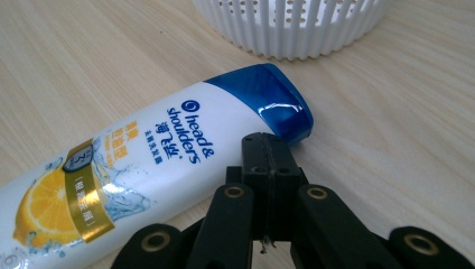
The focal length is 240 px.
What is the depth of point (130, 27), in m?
0.19
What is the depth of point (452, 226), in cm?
11.3
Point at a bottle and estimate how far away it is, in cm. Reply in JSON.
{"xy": [121, 182], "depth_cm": 10.7}
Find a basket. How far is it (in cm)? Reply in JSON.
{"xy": [290, 29], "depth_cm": 12.7}
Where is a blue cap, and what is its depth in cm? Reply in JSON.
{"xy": [258, 83], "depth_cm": 11.6}
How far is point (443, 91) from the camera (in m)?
0.14
